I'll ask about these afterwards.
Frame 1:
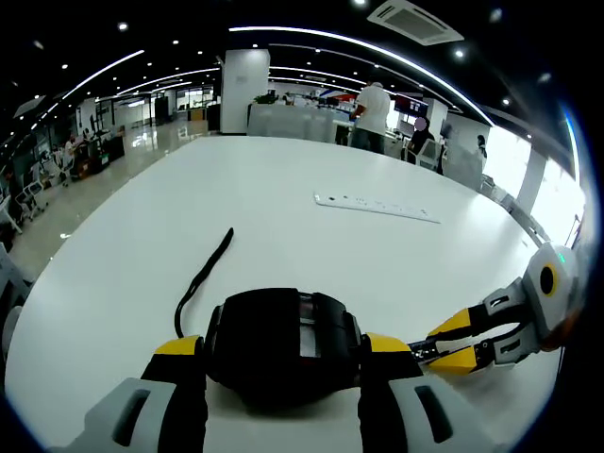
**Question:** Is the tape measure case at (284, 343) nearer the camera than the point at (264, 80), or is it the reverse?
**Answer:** Closer: the tape measure case at (284, 343)

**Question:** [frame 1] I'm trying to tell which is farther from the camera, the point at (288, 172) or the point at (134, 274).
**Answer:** The point at (288, 172).

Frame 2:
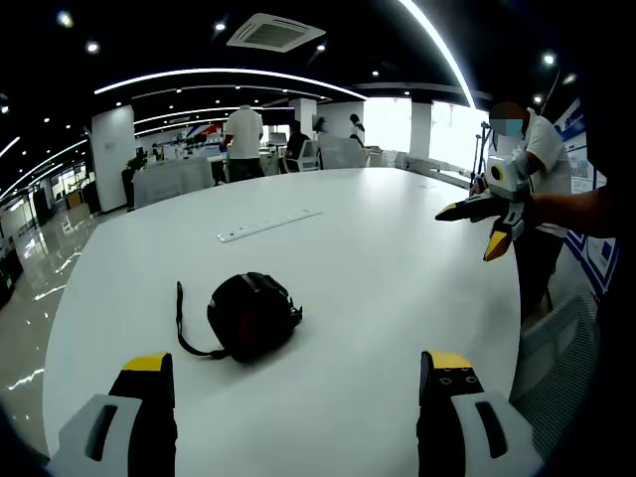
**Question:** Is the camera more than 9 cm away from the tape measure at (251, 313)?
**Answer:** Yes

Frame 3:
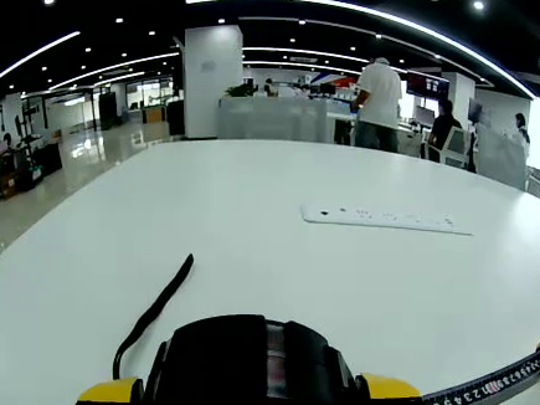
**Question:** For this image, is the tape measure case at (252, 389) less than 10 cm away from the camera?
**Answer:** Yes

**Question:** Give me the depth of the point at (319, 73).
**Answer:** Looks like 600 cm.

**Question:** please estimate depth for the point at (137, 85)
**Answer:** I'd say 532 cm.

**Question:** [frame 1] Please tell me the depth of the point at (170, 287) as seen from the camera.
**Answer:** Somewhere near 18 cm.

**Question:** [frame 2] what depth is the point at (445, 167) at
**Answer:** Roughly 421 cm from the viewpoint.

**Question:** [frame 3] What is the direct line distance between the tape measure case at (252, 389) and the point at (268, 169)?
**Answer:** Close to 51 cm.

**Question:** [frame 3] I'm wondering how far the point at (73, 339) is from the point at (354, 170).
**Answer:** Around 60 cm.

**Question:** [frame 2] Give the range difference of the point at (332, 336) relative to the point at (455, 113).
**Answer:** Close to -320 cm.

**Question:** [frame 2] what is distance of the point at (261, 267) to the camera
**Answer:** About 36 cm.

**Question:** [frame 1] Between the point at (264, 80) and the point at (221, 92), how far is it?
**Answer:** I get 118 cm.

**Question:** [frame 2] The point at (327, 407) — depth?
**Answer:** Around 16 cm.

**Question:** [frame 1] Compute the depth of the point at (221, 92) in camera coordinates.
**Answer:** Somewhere near 399 cm.

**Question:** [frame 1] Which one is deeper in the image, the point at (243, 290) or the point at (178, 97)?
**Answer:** I think the point at (178, 97).

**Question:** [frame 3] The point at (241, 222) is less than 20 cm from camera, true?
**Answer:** No

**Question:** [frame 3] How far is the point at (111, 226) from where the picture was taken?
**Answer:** It's 31 cm away.

